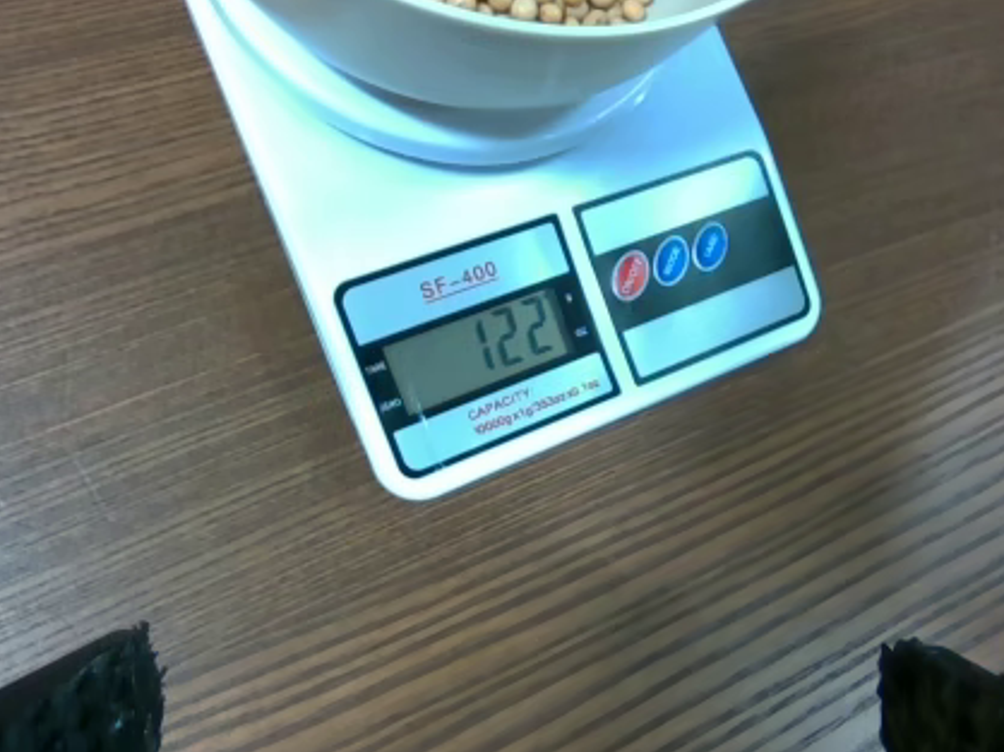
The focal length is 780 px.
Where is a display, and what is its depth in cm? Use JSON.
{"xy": [508, 339], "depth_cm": 21.9}
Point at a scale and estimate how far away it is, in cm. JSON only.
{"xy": [551, 265], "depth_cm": 22.4}
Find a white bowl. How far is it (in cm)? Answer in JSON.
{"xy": [455, 56], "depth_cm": 15.1}
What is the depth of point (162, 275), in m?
0.214
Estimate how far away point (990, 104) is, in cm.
30.4
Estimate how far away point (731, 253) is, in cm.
24.2
